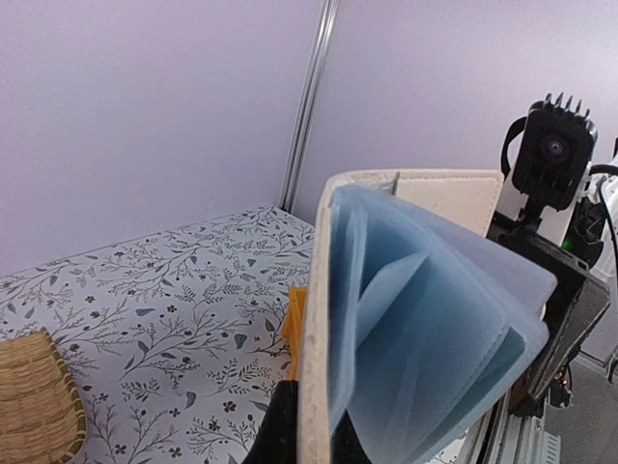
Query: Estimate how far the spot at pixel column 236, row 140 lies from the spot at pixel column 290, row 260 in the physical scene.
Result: 31.8 cm
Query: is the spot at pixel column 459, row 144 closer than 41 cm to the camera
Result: no
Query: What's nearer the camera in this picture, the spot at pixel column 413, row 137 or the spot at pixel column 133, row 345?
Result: the spot at pixel column 133, row 345
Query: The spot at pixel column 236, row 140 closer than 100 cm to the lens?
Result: yes
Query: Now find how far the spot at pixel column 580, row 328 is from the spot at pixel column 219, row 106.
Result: 73.0 cm
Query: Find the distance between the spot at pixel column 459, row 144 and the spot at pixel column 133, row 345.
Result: 74.7 cm
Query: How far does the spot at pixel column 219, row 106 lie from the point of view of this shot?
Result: 68.6 cm
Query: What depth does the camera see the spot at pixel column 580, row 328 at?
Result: 11.1 cm
